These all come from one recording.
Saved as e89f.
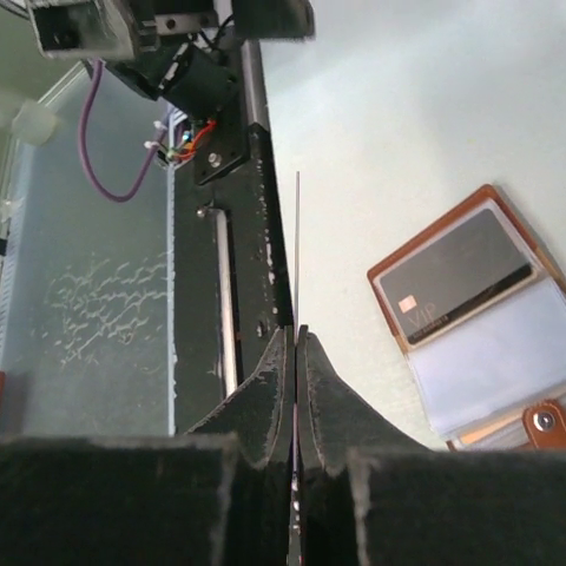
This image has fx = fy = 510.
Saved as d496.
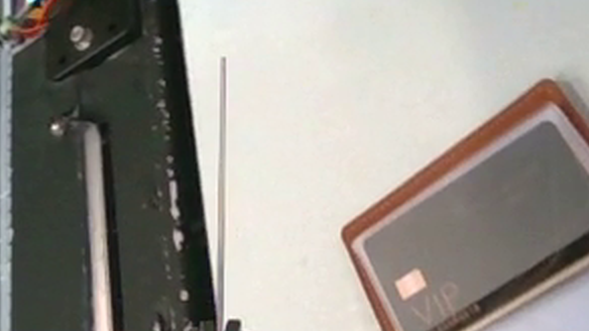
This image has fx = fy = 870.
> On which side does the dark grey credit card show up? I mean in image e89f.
Right.
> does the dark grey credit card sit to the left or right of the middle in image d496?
Right.
